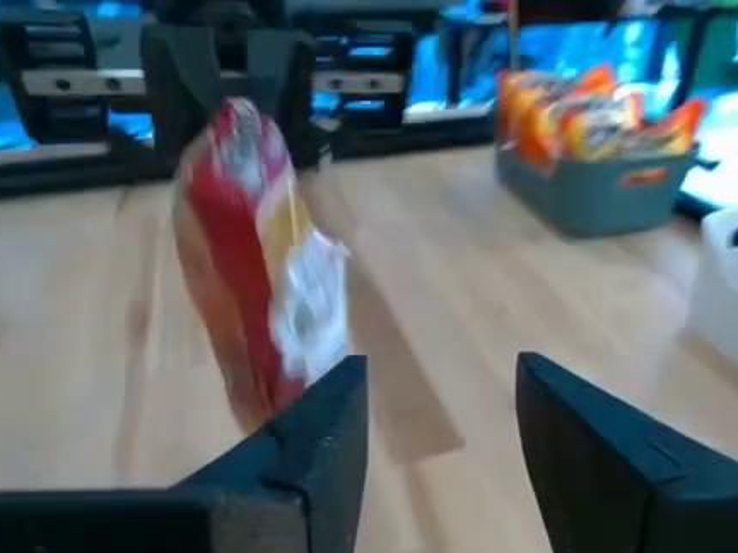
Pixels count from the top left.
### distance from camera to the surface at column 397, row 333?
39.5 centimetres

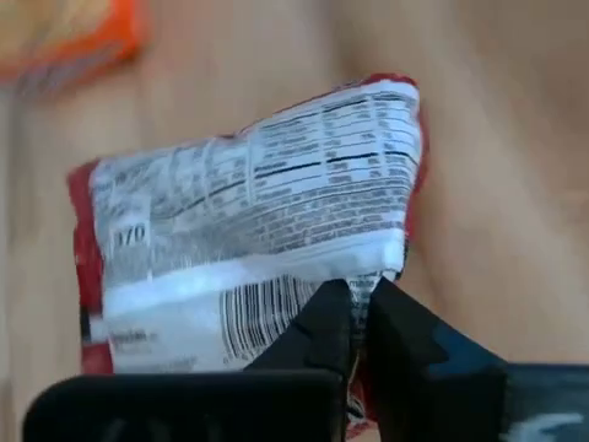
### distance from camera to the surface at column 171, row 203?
12.9 centimetres

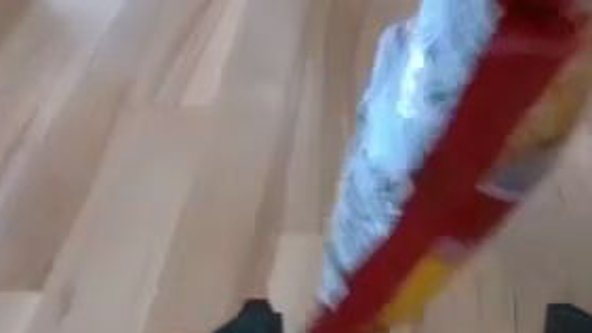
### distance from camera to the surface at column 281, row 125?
33.3 centimetres

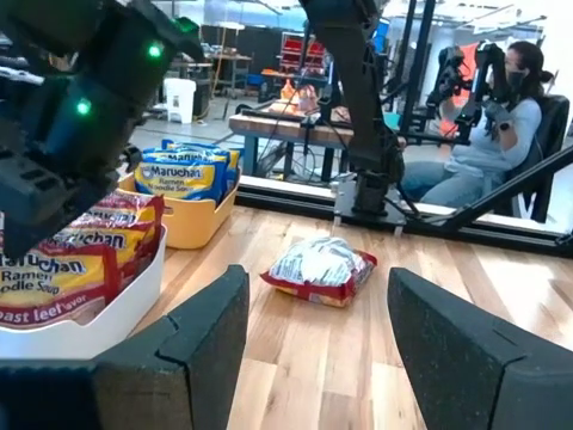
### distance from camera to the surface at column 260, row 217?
68.5 centimetres

